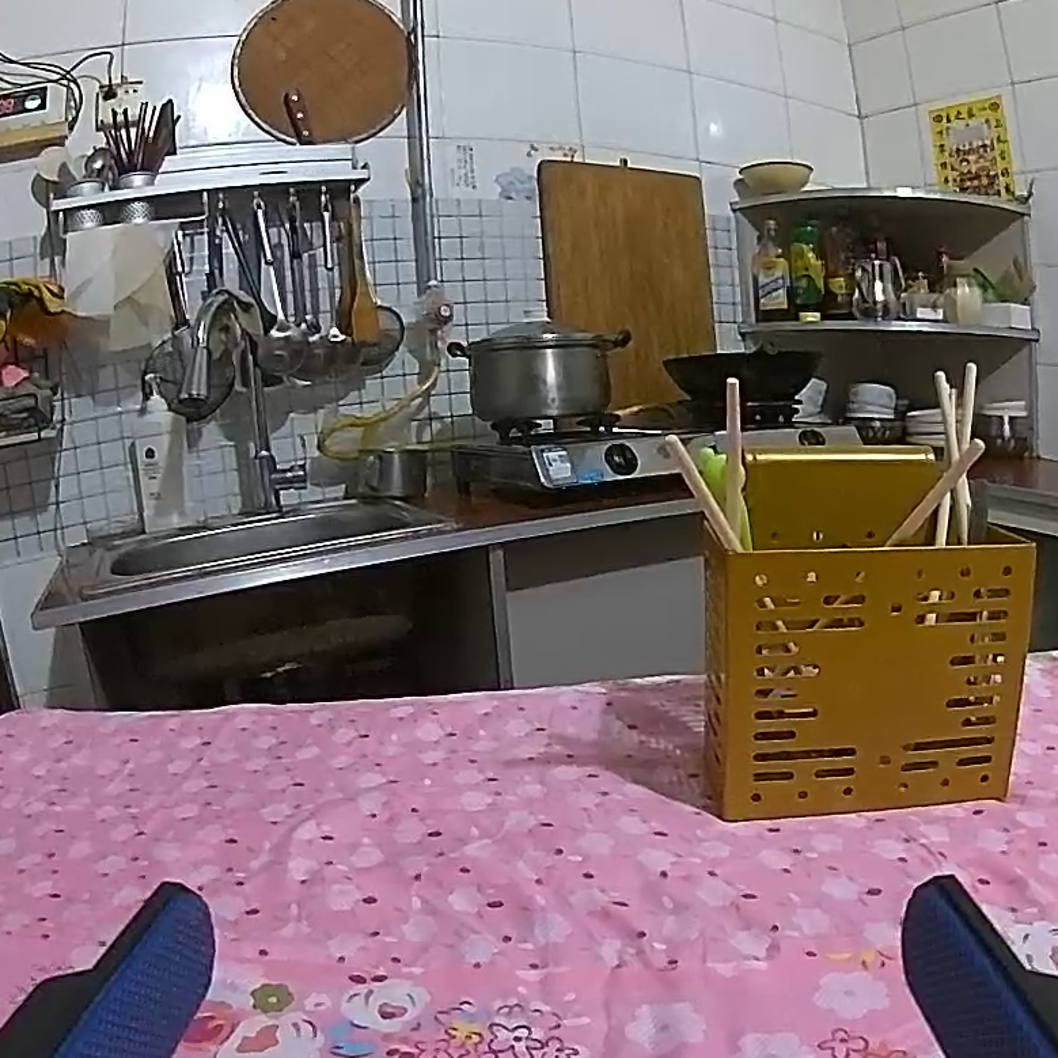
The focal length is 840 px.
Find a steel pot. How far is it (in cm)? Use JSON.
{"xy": [548, 375], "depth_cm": 132.4}
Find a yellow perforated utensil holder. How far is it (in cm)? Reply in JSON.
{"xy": [869, 681], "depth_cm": 36.0}
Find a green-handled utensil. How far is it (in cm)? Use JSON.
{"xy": [717, 480], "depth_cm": 34.7}
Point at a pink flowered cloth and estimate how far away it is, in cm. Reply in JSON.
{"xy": [554, 878], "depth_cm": 34.5}
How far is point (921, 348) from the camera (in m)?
1.952
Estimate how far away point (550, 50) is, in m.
1.507
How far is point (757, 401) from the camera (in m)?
1.512
